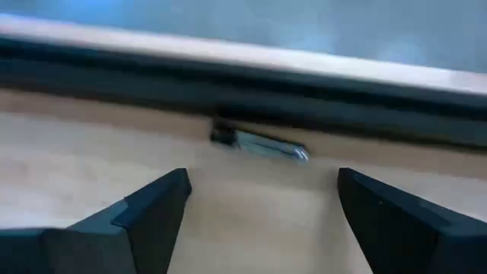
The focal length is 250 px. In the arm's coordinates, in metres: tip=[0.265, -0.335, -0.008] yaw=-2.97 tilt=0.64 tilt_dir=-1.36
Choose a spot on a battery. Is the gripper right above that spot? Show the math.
Battery: pixel (262, 144)
Going straight down, the gripper lands at: (266, 179)
Error right in the image ≈ -0.002 m
Error up in the image ≈ 0.014 m
Image right, in the arm's axes = (cos(yaw), sin(yaw)) = (cos(-2.97), sin(-2.97)) = (-0.985, -0.171)
Image up, in the arm's axes = (-sin(yaw), cos(yaw)) = (0.171, -0.985)
Move = error right * image right + error up * image up = -0.002 * (-0.985, -0.171) + 0.014 * (0.171, -0.985) = (0.004, -0.013) m
Goal = tip + move = (0.265, -0.335) + (0.004, -0.013) = (0.269, -0.348) m
Length of the move = sqrt(0.004^2 + (-0.013)^2) = 0.014 m
Lined up (within 0.02 m)? 0.014 < 0.02, so yes
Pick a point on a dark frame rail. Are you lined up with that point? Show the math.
Dark frame rail: pixel (229, 76)
Going straight down, the gripper lands at: (266, 179)
Error right in the image ≈ -0.016 m
Error up in the image ≈ 0.040 m
Image right, in the arm's axes = (cos(yaw), sin(yaw)) = (cos(-2.97), sin(-2.97)) = (-0.985, -0.171)
Image up, in the arm's axes = (-sin(yaw), cos(yaw)) = (0.171, -0.985)
Move = error right * image right + error up * image up = -0.016 * (-0.985, -0.171) + 0.040 * (0.171, -0.985) = (0.023, -0.037) m
Goal = tip + move = (0.265, -0.335) + (0.023, -0.037) = (0.288, -0.372) m
Length of the move = sqrt(0.023^2 + (-0.037)^2) = 0.044 m
Lined up (within 0.02 m)? 0.044 >= 0.02, so no
